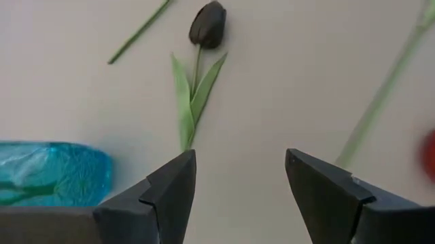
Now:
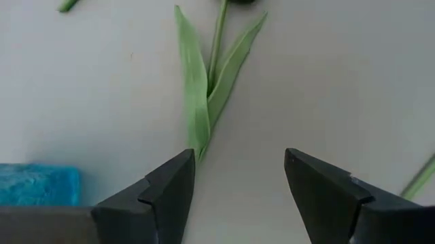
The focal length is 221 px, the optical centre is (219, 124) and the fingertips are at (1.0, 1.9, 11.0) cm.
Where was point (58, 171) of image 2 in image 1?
[96, 151]
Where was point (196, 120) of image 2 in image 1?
[184, 115]
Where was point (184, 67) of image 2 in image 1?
[175, 86]
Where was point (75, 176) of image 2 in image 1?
[108, 156]
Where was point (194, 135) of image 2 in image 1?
[183, 125]
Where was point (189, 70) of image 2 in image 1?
[178, 88]
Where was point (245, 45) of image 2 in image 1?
[213, 72]
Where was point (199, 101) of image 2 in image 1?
[185, 104]
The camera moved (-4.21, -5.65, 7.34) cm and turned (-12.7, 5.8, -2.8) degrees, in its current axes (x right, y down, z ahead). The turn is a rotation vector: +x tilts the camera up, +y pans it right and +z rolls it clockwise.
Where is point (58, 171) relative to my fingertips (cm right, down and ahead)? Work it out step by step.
Match in image 1: (96, 151)
Lens distortion: small
Without the rotation = (96, 151) rotated by (12.7, -5.8, 2.8) degrees = (65, 95)
Disparity in y = 95 - 171 = -76 px
Pixels from centre = 95 - 124 = -29 px
Depth = (focal length · move down - pixels from centre · move ahead) / disparity = (221 · (-5.65) - (-29) · 7.34) / (-76) = (-1248.65 - (-212.86)) / (-76) = -1035.79 / (-76) = 13.6 cm
Right of the camera = (x - centre x) · depth / focal length = (58 - 219) · 13.6 / 221 = -9.9 cm
Down from the camera = (y - centre y) · depth / focal length = (171 - 124) · 13.6 / 221 = 2.9 cm
From the fingertips = (right, down, depth) - fingertips = (-9.9, 2.9, 13.6) - (1.0, 1.9, 11.0) = (-10.9, 1.0, 2.6) cm
Would closing now pinch that exact spot? no
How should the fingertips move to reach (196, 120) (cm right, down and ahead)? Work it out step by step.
Match in image 1: (184, 115)
Lens distortion: small
Without the rotation = (184, 115) rotated by (12.7, -5.8, 2.8) degrees = (161, 61)
Disparity in y = 61 - 120 = -59 px
Pixels from centre = 61 - 124 = -63 px
Depth = (focal length · move down - pixels from centre · move ahead) / disparity = (221 · (-5.65) - (-63) · 7.34) / (-59) = (-1248.65 - (-462.42)) / (-59) = -786.23 / (-59) = 13.3 cm
Right of the camera = (x - centre x) · depth / focal length = (196 - 219) · 13.3 / 221 = -1.4 cm
Down from the camera = (y - centre y) · depth / focal length = (120 - 124) · 13.3 / 221 = -0.2 cm
From the fingertips = (right, down, depth) - fingertips = (-1.4, -0.2, 13.3) - (1.0, 1.9, 11.0) = (-2.4, -2.1, 2.3) cm
Would closing now pinch that exact spot? no
